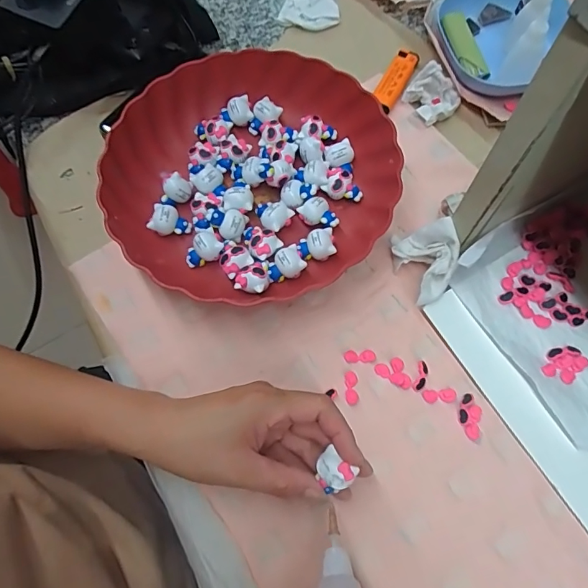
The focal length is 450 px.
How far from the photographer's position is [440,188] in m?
0.401

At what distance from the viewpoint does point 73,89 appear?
0.458 m

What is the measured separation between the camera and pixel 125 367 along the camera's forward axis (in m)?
0.360

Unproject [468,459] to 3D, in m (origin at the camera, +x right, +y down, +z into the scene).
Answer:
(0.127, 0.120, 0.324)

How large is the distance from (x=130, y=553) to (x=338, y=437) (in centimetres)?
19.7

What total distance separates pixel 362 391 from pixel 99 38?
0.428 m

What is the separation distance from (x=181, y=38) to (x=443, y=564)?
53.0cm

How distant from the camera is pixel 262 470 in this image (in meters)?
0.282

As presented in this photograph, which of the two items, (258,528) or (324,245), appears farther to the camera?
(324,245)

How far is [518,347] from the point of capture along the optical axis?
0.339 metres

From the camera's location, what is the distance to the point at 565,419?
1.040 feet

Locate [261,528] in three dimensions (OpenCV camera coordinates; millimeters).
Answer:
(-23, 164, 312)

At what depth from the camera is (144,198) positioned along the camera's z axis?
0.396m

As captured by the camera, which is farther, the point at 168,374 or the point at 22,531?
the point at 168,374

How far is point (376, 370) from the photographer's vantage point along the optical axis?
34.9cm

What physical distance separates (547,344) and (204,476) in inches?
10.52

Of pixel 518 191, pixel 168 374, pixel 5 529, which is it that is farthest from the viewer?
pixel 168 374

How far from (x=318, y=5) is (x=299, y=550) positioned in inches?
21.20

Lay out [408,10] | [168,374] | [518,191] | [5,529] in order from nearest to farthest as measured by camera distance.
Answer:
[5,529] < [518,191] < [168,374] < [408,10]

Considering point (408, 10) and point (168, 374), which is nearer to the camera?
point (168, 374)

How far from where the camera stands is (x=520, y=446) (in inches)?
12.77

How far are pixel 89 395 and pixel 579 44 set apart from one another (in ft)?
1.118

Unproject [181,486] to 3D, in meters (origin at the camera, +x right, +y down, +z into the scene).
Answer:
(-0.081, 0.139, 0.322)
